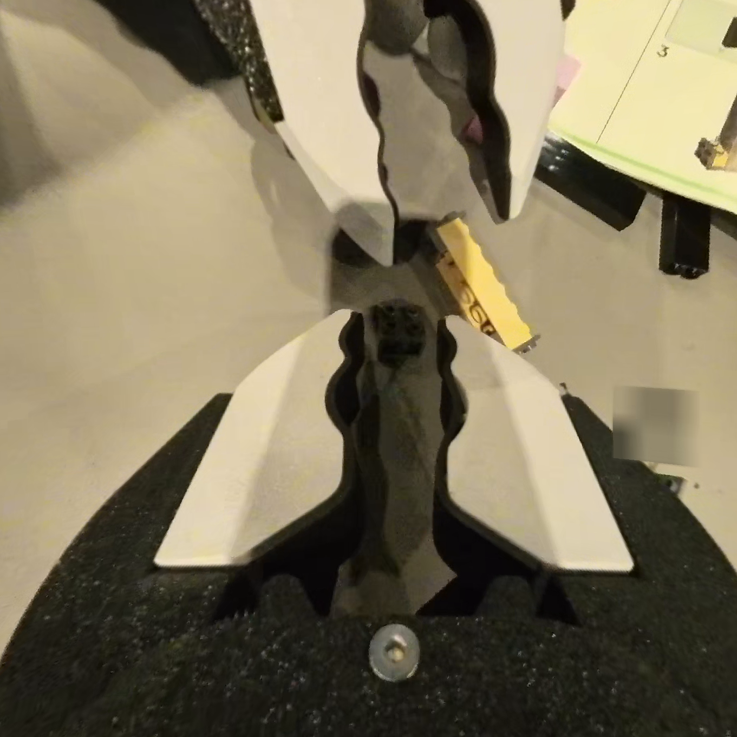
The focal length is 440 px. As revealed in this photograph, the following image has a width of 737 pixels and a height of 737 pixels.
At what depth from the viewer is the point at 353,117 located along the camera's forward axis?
11.3 cm

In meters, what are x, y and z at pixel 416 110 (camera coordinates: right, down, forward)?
(0.020, -0.103, 0.166)

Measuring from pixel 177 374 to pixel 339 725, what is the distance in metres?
0.122

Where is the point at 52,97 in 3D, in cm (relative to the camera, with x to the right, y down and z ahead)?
(-10.7, -9.4, 15.4)

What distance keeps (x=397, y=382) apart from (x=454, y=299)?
0.038 meters

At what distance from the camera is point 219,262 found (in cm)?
15.3

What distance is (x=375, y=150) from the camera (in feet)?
0.389

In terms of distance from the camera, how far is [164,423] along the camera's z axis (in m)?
0.146

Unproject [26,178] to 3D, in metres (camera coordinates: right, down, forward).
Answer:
(-0.112, -0.064, 0.150)

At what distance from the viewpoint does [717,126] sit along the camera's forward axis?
0.539 feet

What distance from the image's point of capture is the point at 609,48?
0.176 metres

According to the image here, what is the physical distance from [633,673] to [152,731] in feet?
0.166

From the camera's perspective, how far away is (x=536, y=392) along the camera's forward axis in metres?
0.092

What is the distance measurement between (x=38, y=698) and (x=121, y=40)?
0.637 ft

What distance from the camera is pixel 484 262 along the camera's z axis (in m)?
0.144

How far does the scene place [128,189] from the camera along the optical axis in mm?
153

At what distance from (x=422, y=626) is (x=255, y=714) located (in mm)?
19
